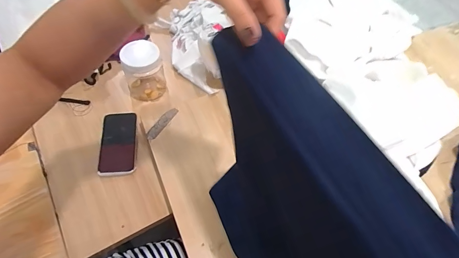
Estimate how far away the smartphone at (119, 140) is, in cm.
65.4
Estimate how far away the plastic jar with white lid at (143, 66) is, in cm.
70.9
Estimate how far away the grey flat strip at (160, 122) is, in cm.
65.1
